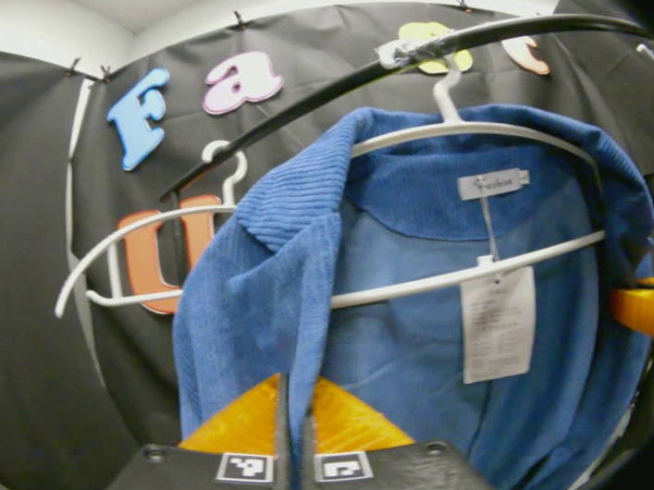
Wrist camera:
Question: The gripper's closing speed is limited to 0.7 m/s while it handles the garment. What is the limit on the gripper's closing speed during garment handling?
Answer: 0.7 m/s

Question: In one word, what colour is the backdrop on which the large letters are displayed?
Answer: Black

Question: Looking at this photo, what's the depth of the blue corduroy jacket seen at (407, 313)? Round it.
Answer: It's roughly 6 inches from the lens.

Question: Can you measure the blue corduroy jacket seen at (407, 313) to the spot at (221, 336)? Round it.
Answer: Looks like 4 inches.

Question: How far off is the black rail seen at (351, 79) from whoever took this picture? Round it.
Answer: Looks like 8 inches.

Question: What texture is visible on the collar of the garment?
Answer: The collar has a ribbed texture of raised parallel lines.

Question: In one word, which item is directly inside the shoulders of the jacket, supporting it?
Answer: Hanger

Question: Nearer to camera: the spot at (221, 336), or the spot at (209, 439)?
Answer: The spot at (209, 439) is nearer.

